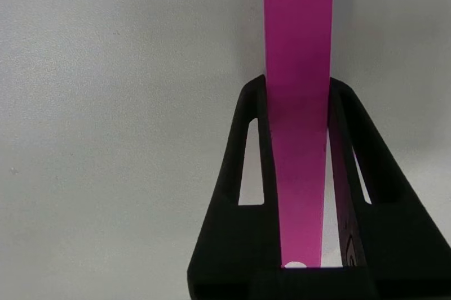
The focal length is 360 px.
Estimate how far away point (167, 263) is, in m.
0.155
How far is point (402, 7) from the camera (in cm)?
11.5
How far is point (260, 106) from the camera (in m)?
0.105
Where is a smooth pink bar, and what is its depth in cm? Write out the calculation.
Pixel: (299, 46)
Endpoints: (267, 96), (328, 96)
Apparent span = 328 - 267 = 61 px
Physical span ~ 1.8 cm
Depth = focal length * physical span / apparent span = 360 * 1.8 / 61 = 10.6 cm
